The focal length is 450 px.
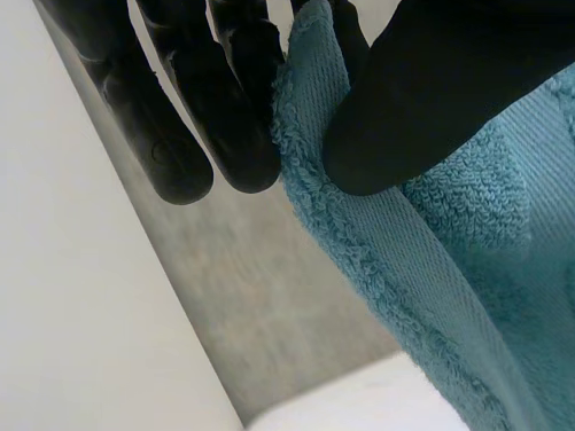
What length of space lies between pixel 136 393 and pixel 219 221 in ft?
0.910

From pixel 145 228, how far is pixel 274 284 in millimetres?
216

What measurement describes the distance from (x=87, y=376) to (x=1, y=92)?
32.2cm

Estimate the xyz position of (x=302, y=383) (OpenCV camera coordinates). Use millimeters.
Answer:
(24, 263, 713)

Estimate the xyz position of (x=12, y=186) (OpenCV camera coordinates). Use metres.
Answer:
(-0.271, -0.029, 0.448)

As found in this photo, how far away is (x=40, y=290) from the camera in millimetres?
424

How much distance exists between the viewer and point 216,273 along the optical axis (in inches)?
27.69

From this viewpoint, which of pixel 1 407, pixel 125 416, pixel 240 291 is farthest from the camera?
pixel 240 291

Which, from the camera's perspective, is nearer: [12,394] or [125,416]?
[12,394]

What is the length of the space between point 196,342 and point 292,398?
0.574 feet

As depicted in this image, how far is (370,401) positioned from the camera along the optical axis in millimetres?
604

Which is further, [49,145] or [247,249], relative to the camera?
[247,249]

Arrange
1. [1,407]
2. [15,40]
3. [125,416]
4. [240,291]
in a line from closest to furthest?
[1,407] → [125,416] → [15,40] → [240,291]

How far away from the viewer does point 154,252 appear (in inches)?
26.90

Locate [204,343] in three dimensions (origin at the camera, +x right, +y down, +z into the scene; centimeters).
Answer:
(-12.9, 20.0, 71.7)

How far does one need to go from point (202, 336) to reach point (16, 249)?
14.05 inches

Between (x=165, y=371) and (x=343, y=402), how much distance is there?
0.249 metres

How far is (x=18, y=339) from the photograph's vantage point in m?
0.376

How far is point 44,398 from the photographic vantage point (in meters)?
0.374

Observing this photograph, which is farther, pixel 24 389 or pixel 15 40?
pixel 15 40

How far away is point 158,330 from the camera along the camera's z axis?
596 millimetres

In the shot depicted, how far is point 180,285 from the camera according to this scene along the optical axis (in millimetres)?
708

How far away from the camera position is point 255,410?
720 millimetres
